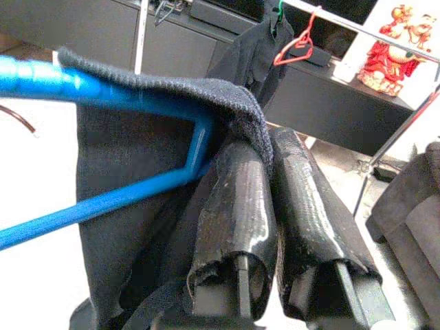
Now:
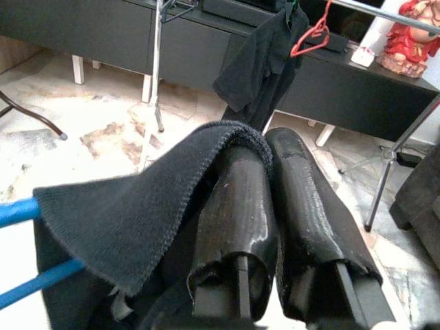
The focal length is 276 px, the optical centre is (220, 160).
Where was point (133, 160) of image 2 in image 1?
hidden
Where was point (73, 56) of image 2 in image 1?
[54, 52]
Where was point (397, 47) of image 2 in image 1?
[376, 65]
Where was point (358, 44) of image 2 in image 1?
[340, 60]
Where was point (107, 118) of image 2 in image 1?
hidden
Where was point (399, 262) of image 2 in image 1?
hidden
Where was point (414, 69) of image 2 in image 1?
[391, 87]
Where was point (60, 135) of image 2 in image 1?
[33, 132]
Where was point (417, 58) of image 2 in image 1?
[395, 77]
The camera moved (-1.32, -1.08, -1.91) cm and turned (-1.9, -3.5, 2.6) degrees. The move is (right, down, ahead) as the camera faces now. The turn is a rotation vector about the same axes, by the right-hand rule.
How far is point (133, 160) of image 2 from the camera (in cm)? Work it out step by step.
In image 1: hidden, so can't triangulate
Depth by eye ≈ 113.9 cm
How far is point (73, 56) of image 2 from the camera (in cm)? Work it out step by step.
In image 1: (54, 52)
Lens distortion: small
With the camera's turn undone = (54, 52) rotated by (1.9, 3.5, -2.6) degrees = (69, 52)
Disparity in x = 69 - 73 = -4 px, too small to triangulate
Depth by eye ≈ 131.0 cm
